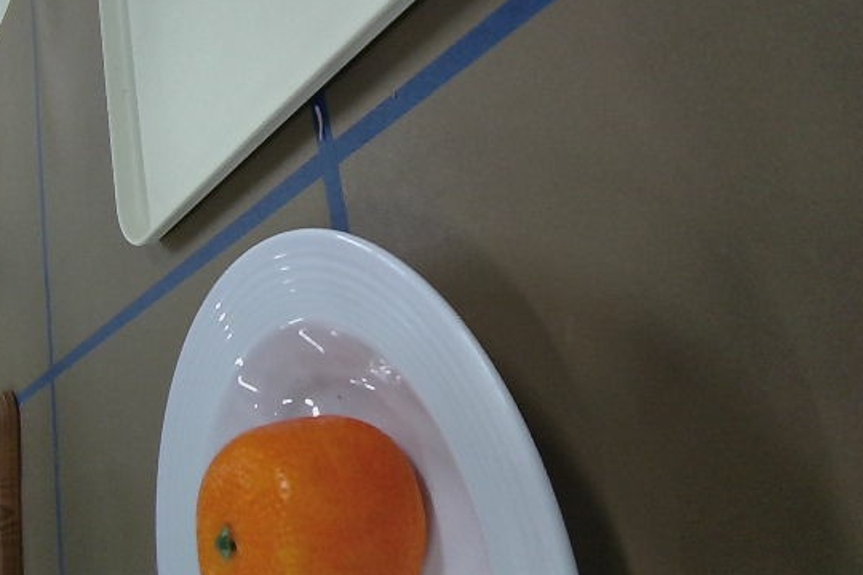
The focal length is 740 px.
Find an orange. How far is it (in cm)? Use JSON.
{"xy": [312, 521], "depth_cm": 19.7}
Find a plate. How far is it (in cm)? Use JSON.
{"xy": [318, 325], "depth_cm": 23.6}
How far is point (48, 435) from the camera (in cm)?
58.3
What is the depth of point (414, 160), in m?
0.247
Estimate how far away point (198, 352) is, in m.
0.291
